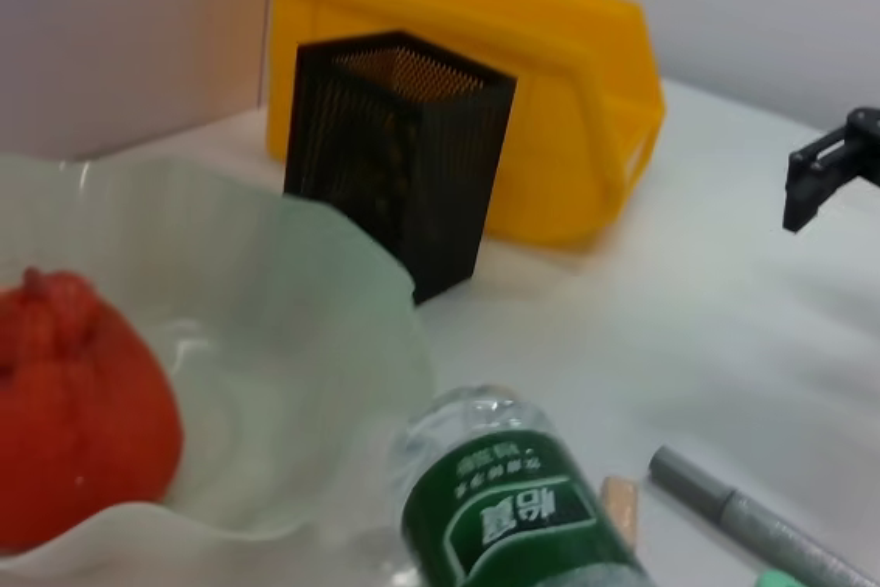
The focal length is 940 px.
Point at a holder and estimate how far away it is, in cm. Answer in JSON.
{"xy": [401, 159], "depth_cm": 39.7}
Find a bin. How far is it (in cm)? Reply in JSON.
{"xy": [512, 67], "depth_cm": 48.0}
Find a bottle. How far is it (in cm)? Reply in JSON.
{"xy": [522, 531], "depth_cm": 25.3}
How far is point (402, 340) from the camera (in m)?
0.328
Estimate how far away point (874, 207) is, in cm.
70.5
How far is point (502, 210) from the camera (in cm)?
52.6
